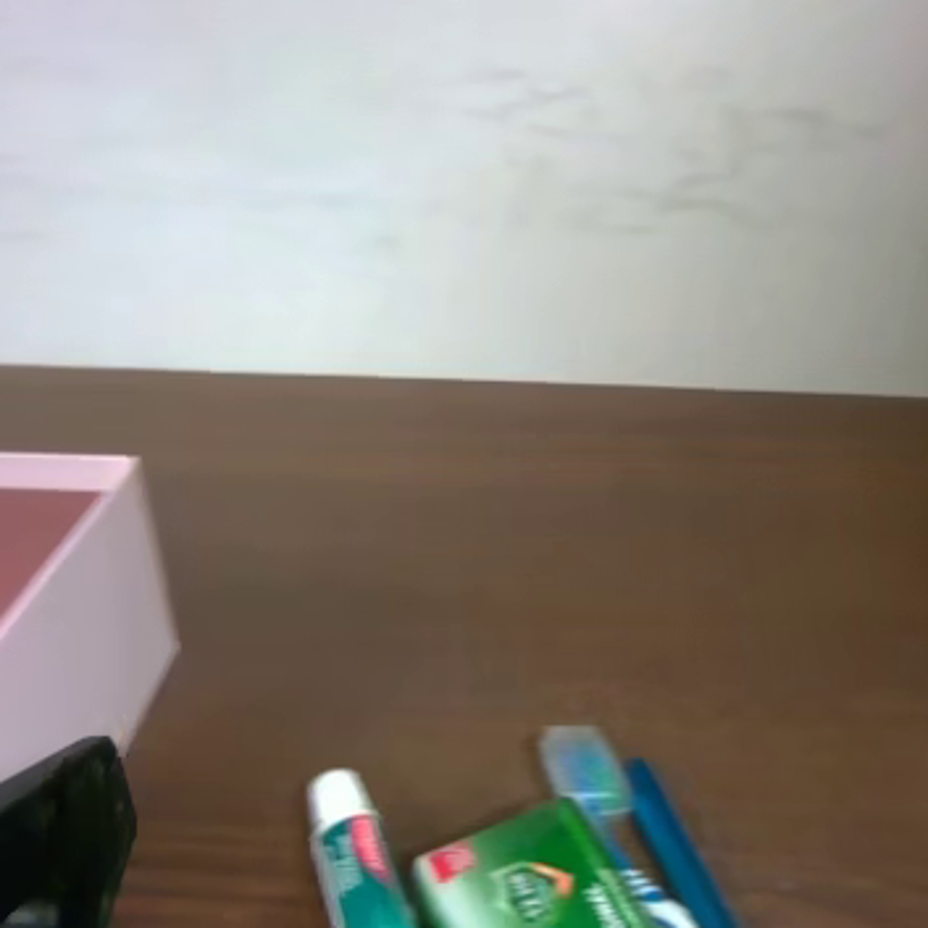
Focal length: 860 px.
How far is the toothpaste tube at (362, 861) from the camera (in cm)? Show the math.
Actual span ≈ 2.1 cm
Endpoints: (319, 872), (388, 855)
Apparent span = sqrt((388 - 319)^2 + (872 - 855)^2) = 71 px
Depth = focal length * actual span / apparent span = 860 * 2.1 / 71 = 25.4 cm
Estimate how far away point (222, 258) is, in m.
0.58
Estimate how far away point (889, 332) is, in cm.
62.1
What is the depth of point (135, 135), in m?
0.54
